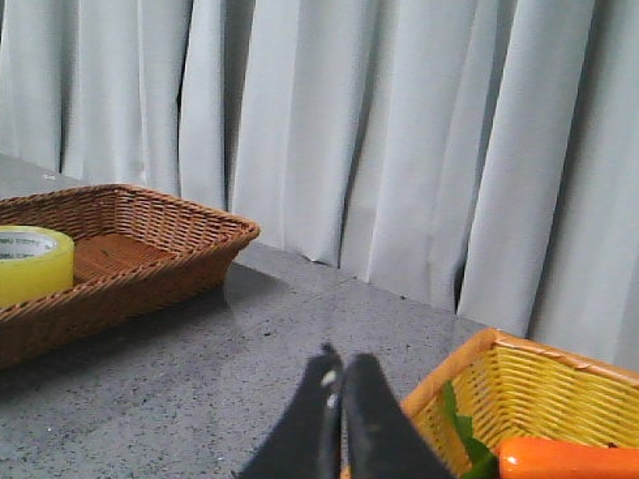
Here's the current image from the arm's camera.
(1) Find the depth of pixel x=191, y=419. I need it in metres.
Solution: About 0.475 metres from the camera.
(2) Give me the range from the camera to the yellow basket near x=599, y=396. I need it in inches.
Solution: It's 18.4 inches away.
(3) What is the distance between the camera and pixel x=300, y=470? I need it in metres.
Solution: Roughly 0.077 metres from the viewpoint.
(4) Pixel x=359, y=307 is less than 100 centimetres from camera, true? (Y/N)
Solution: Y.
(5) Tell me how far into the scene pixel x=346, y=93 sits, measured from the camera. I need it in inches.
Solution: The depth is 28.7 inches.
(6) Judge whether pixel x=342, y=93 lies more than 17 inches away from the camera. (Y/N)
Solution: Y.
